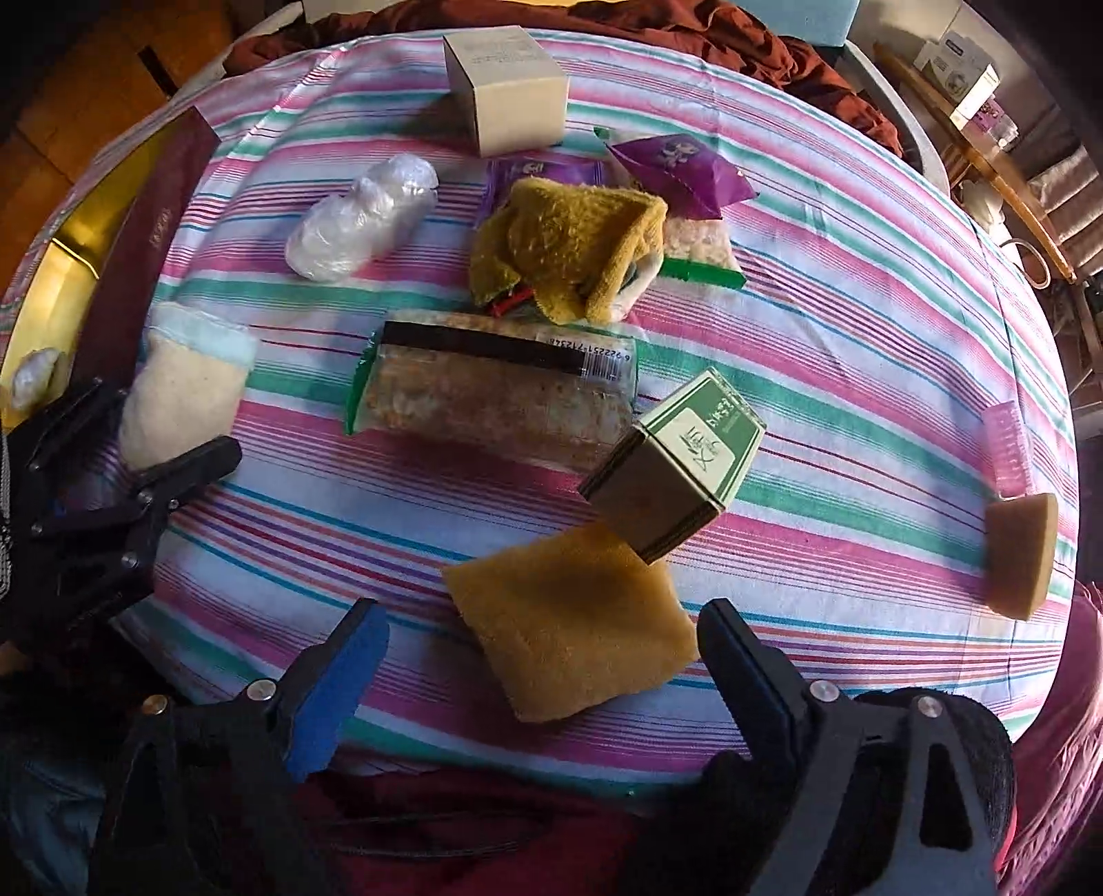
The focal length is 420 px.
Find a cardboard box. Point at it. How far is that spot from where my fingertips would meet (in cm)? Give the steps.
Where the fingertips would meet: at (546, 597), depth ≈ 12.9 cm
Cardboard box: at (680, 464), depth ≈ 9.3 cm
Forward = object depth − fingertip depth = 9.3 − 12.9 = -3.6 cm
Right of the fingertips ≈ 3.0 cm
Down from the fingertips ≈ -4.0 cm
Straight-line distance = √(forward² + right² + down²) = √((-3.6)² + 3.0² + (-4.0)²) = 6.2 cm
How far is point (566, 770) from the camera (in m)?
0.139
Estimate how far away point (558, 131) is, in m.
0.176
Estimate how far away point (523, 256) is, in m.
0.127
